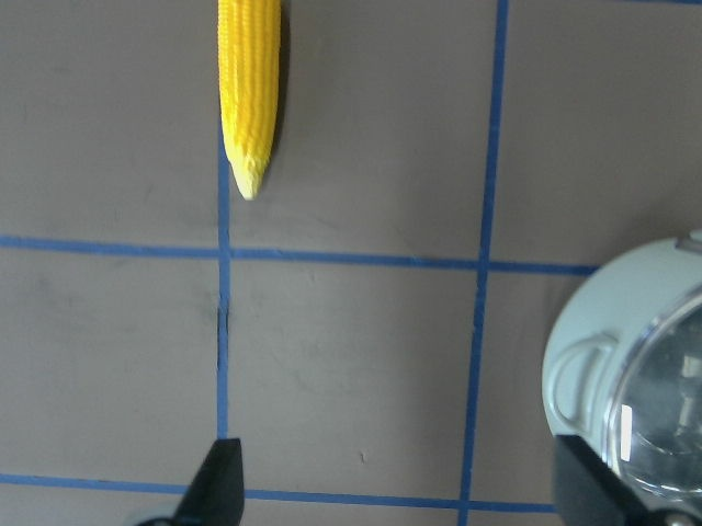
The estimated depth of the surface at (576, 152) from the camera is 46.1 cm.
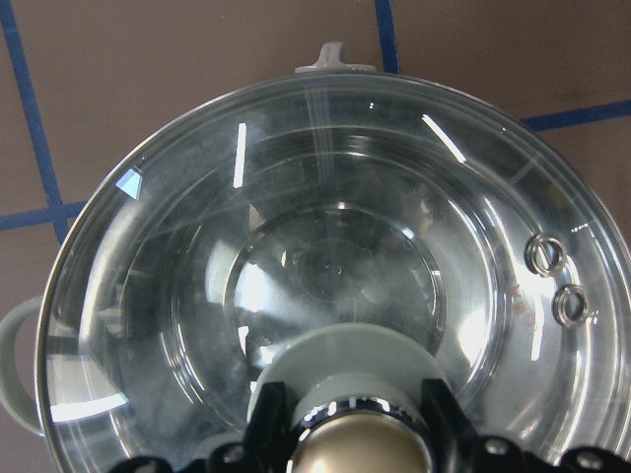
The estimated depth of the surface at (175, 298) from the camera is 23.6 cm.
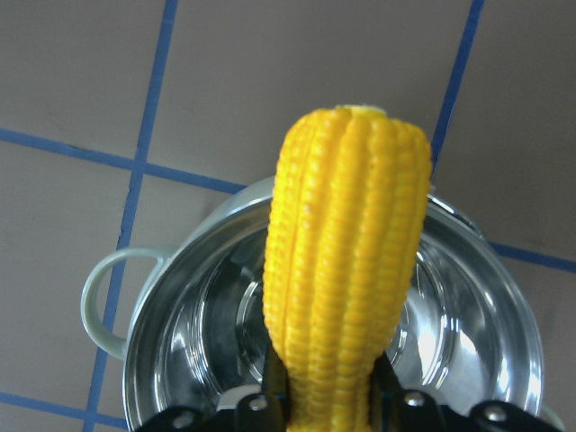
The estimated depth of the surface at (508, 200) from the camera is 37.0 cm.
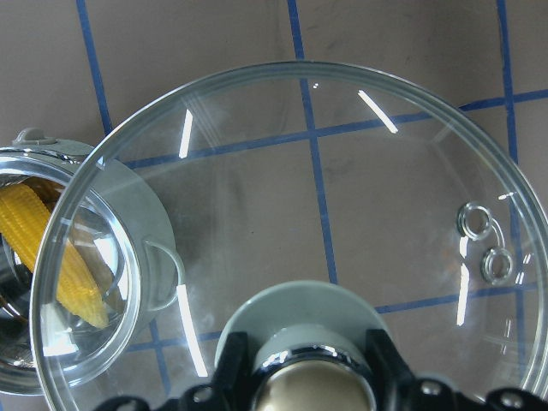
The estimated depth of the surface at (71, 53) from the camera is 46.4 cm.
